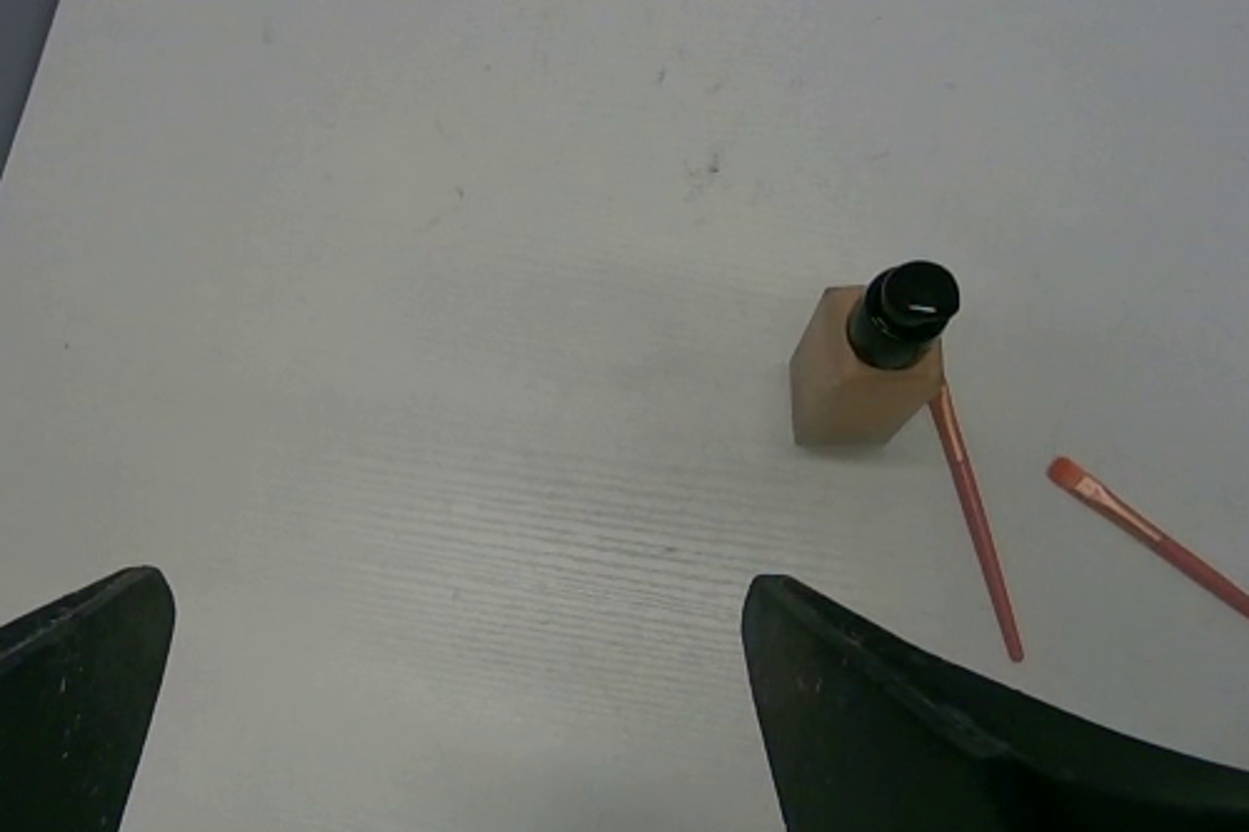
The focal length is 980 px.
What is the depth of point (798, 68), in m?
0.366
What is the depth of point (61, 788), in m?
0.113
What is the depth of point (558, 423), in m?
0.347
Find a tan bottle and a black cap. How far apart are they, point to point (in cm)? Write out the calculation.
Tan bottle: at (865, 366), depth ~ 26.8 cm
Black cap: at (905, 313), depth ~ 24.4 cm
Offset across the image ~ 1.0 cm
Depth offset = 26.8 - 24.4 = 2.4 cm
Total distance = sqrt(offset across the image**2 + depth offset**2) = sqrt(1.0**2 + 2.4**2) = 2.6 cm
